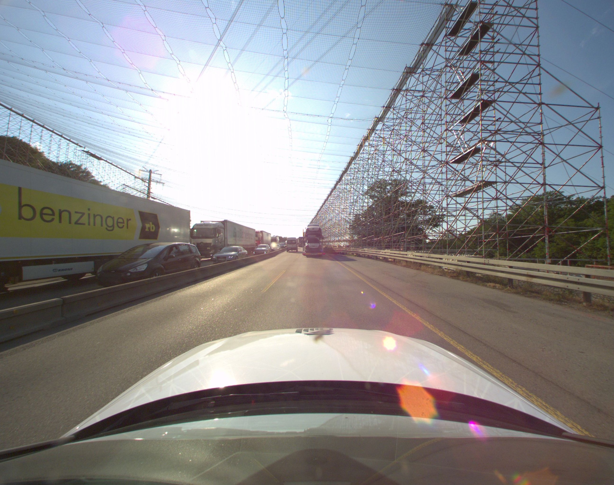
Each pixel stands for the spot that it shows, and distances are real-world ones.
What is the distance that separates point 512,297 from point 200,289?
939 cm

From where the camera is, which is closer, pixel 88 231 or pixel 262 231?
pixel 88 231

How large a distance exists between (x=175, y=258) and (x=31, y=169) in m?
4.86

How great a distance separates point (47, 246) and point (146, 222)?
4618 mm

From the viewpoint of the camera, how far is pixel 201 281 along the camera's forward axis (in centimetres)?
975

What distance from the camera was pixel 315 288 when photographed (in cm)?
776

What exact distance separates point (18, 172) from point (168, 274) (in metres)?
5.05

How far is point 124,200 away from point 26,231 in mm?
4100

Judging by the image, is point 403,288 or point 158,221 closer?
point 403,288

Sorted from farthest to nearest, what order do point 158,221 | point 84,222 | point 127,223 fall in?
point 158,221 > point 127,223 > point 84,222

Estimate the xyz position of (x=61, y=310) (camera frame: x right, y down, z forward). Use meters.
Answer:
(-4.95, 1.36, 4.56)

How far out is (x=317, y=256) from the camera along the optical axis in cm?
2645

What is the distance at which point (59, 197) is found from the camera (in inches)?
314

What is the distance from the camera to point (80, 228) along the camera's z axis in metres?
8.68

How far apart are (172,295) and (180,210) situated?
400 inches

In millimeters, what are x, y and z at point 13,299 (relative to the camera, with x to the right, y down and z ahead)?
(-8785, 1705, 6776)

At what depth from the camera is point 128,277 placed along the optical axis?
7.92 metres

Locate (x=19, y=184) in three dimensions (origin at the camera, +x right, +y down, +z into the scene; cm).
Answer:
(-874, -168, 687)

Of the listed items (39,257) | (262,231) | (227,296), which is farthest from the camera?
(262,231)

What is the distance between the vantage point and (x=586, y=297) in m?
5.37

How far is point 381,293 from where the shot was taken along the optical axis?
22.5 feet

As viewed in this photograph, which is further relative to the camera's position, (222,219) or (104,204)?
(222,219)

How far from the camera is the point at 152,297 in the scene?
689 centimetres
